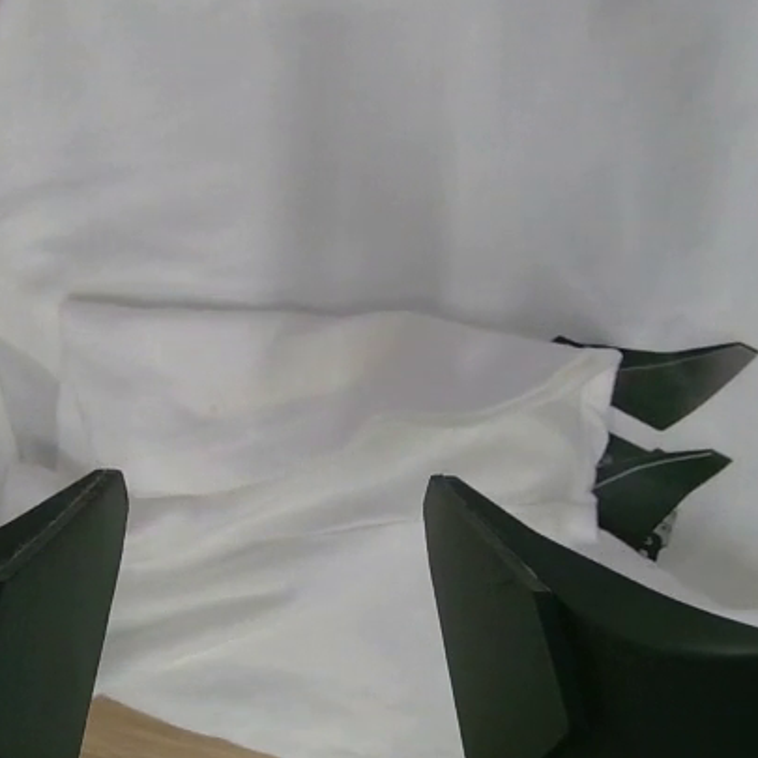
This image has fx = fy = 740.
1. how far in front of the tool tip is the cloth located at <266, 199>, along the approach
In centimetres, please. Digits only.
12.2
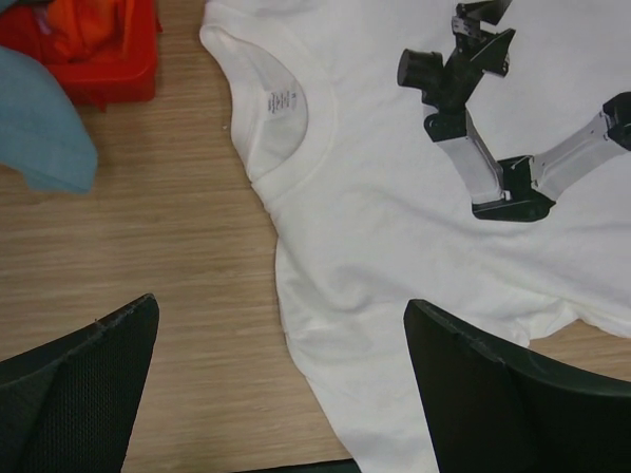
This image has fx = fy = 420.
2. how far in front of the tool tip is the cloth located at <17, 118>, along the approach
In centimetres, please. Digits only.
14.3
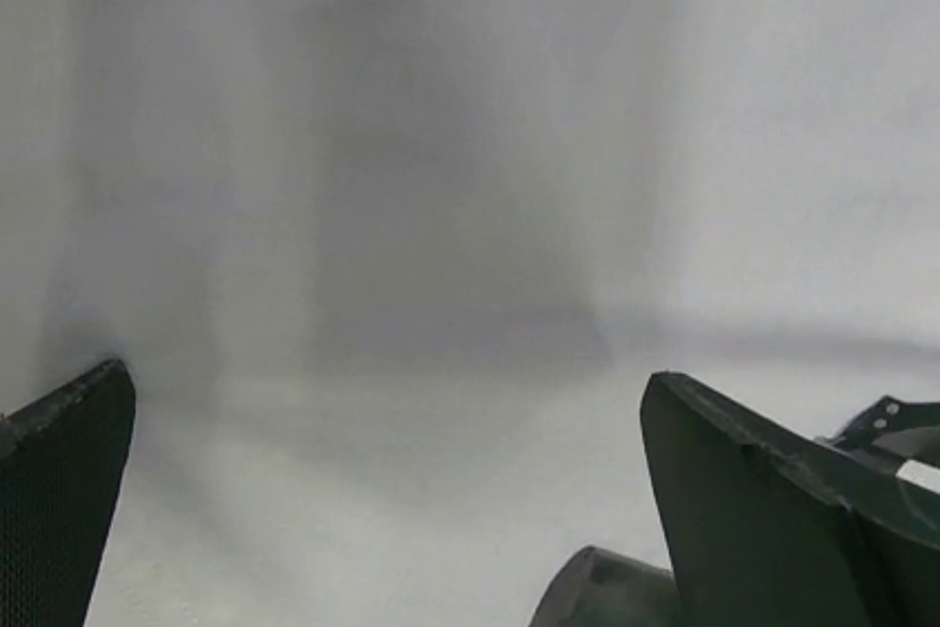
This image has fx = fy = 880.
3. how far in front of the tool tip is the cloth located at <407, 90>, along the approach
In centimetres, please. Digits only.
3.4
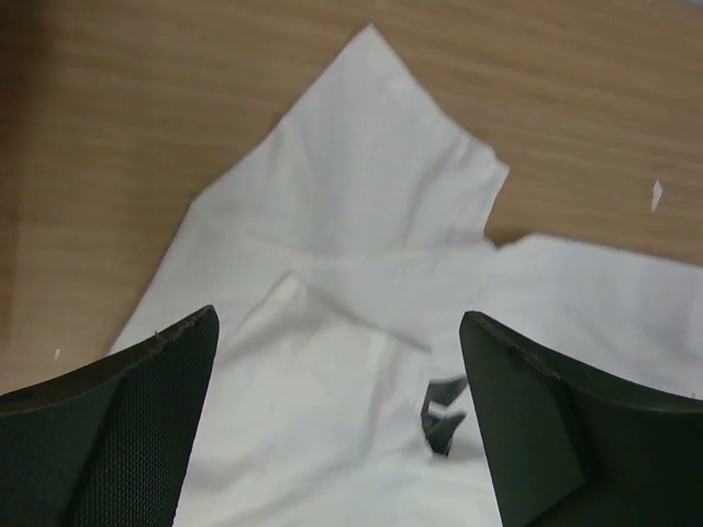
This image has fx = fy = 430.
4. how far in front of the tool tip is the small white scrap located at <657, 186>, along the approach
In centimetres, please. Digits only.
24.2
